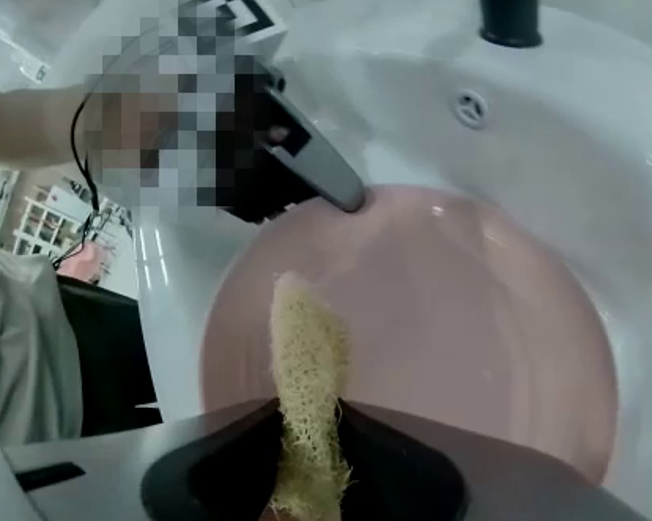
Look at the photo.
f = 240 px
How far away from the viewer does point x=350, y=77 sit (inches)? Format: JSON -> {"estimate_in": 8.5}
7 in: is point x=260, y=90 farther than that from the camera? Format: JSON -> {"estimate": false}
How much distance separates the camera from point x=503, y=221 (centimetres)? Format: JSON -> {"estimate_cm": 17.8}
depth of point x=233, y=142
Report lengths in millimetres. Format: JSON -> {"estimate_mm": 130}
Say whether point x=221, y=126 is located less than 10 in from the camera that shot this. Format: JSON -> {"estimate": true}
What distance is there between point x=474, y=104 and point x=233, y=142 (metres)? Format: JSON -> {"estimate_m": 0.163}
